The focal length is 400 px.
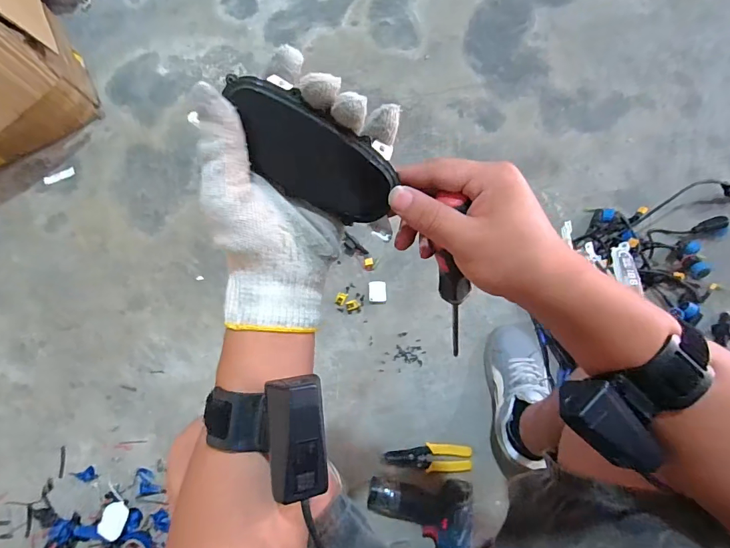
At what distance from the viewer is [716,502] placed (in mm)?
269

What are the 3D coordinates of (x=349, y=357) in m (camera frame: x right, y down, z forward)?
(-0.031, 0.168, 0.814)

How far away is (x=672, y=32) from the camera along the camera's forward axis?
3.455ft

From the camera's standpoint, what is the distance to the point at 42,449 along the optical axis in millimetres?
787

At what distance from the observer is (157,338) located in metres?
0.862

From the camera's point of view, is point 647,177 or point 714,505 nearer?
point 714,505

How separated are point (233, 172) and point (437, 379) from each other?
674mm

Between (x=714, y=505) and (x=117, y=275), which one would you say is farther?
(x=117, y=275)

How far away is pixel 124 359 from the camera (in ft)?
2.751

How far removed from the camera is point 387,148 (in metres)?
0.286

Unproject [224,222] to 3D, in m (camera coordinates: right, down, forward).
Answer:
(-0.088, -0.032, 0.252)

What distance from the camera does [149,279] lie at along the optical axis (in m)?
0.870

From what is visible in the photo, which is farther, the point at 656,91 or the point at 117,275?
the point at 656,91

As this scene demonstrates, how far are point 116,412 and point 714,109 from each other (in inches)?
59.65

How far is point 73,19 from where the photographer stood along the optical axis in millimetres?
1070

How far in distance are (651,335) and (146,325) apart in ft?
2.914

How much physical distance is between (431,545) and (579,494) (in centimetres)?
49.5

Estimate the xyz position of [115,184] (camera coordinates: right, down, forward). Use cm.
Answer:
(-57.3, -20.4, 92.7)

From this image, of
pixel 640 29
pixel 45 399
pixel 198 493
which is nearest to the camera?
pixel 198 493

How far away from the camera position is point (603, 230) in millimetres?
846

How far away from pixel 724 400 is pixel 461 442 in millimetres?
572

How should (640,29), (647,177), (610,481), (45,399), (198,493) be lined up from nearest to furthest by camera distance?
(198,493)
(610,481)
(45,399)
(647,177)
(640,29)

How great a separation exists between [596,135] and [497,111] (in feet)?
0.760
